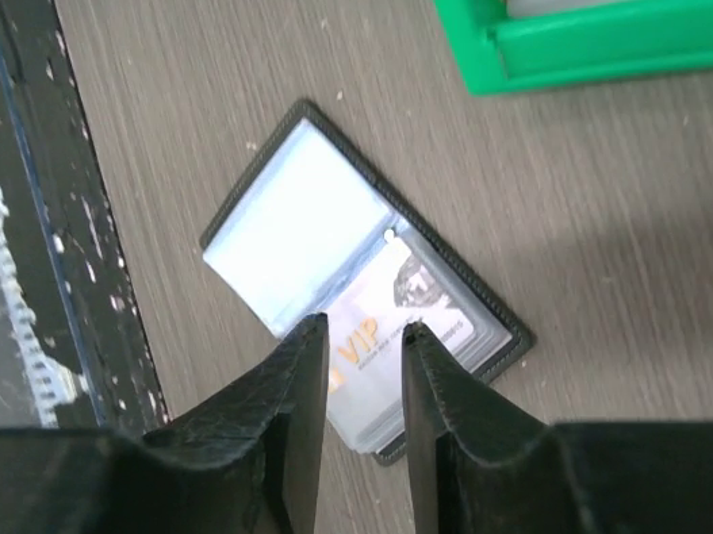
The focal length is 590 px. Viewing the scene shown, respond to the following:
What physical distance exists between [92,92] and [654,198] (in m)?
0.31

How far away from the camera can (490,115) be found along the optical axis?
0.798 ft

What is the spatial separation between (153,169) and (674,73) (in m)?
0.27

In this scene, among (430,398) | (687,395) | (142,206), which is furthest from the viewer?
(142,206)

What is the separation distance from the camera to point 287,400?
0.09m

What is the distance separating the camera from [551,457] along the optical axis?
1.48 inches

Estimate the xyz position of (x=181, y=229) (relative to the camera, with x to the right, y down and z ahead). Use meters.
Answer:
(-0.099, -0.022, 0.337)

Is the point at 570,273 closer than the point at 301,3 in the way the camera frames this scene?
Yes

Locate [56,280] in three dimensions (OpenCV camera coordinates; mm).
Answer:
(-198, 9, 392)

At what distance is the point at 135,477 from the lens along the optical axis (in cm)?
4.0

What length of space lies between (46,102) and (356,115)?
22.4 cm

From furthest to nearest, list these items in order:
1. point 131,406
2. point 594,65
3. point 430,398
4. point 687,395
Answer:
point 131,406 → point 687,395 → point 594,65 → point 430,398

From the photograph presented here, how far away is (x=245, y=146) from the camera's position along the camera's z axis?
0.31 metres

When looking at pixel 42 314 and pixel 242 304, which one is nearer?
pixel 242 304

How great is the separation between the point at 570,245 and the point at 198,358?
8.69 inches

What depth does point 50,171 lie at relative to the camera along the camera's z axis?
0.38m

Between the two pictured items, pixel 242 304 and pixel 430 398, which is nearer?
pixel 430 398

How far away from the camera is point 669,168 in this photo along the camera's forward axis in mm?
215

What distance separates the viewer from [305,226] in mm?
283

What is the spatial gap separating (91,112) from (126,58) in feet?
0.14

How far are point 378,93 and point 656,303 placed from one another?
5.84 inches

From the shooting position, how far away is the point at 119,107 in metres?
0.35

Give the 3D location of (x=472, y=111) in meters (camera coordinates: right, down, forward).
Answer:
(0.050, -0.066, 0.246)
